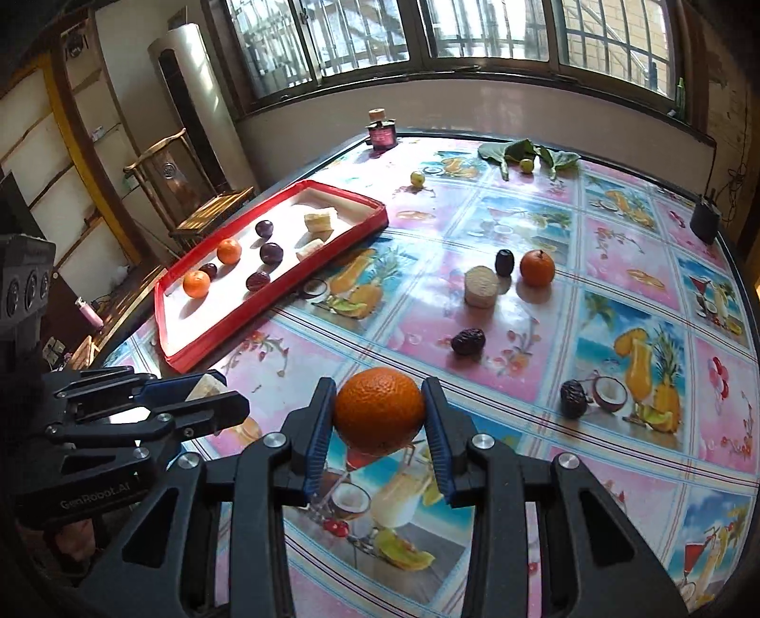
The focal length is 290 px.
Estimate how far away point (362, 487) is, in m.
0.158
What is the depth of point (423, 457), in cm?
16.6
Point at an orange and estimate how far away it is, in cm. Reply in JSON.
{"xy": [378, 415], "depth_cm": 9.7}
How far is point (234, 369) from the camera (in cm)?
24.1
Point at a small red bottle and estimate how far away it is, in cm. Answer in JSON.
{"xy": [381, 130], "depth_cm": 50.6}
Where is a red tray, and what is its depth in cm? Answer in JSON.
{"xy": [191, 324], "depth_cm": 29.5}
